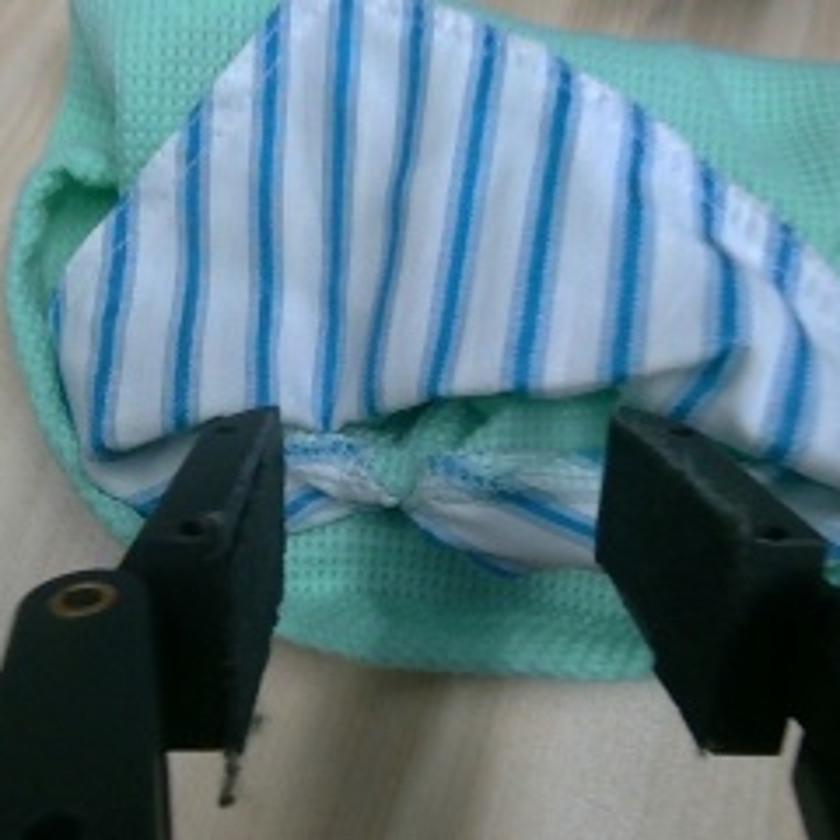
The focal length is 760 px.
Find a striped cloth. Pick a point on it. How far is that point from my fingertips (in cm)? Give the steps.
Where the fingertips would meet: at (442, 470), depth ≈ 11.4 cm
Striped cloth: at (421, 229), depth ≈ 12.9 cm
Forward = object depth - fingertip depth = 12.9 - 11.4 = 1.5 cm
Right of the fingertips ≈ -0.2 cm
Down from the fingertips ≈ -4.0 cm
Distance = sqrt(forward^2 + right^2 + down^2) = sqrt(1.5^2 + (-0.2)^2 + (-4.0)^2) = 4.3 cm
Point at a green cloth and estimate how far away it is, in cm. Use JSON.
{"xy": [397, 603], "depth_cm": 13.8}
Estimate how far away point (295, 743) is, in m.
0.134
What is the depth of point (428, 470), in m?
0.131
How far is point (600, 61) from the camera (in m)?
0.157
